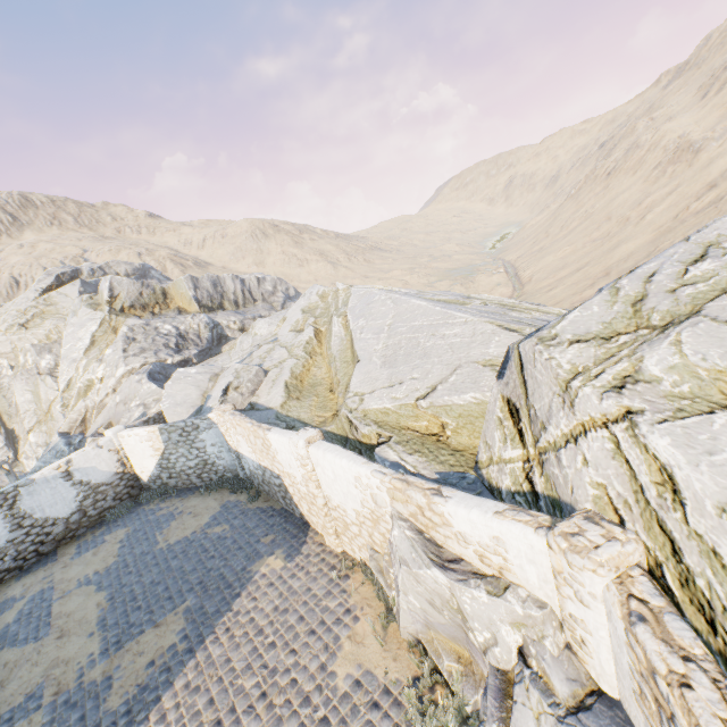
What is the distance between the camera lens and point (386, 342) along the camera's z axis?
13.1 meters

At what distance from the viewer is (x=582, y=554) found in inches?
148

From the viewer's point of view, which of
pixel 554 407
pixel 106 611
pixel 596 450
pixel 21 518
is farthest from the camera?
pixel 21 518

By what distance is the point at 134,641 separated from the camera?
8555 millimetres

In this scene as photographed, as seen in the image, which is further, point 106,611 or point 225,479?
point 225,479

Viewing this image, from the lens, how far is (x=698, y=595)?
361 centimetres

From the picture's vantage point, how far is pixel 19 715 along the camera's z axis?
24.8 feet

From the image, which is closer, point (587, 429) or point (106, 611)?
point (587, 429)

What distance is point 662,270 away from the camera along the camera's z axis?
6391 mm

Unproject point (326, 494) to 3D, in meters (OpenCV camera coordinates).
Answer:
(-0.90, 3.20, 8.88)

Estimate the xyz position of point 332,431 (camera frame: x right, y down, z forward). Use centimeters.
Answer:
(-106, 229, 1232)

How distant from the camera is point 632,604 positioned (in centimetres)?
334

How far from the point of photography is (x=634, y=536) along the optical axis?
3.78 metres

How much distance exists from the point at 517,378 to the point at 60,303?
46124 mm

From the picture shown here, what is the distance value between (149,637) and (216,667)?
2.40 meters

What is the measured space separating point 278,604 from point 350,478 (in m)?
3.63

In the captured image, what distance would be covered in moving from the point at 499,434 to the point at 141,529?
1344 cm

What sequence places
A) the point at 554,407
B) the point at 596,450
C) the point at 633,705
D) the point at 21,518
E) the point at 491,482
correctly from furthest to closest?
the point at 21,518 > the point at 491,482 > the point at 554,407 > the point at 596,450 > the point at 633,705

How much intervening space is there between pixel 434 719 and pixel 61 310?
45658mm

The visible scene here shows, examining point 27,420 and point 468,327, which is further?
point 27,420

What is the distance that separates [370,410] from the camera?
35.0 feet

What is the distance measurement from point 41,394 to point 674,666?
42066mm

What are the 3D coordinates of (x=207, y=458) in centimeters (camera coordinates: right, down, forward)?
(-648, 393, 1508)
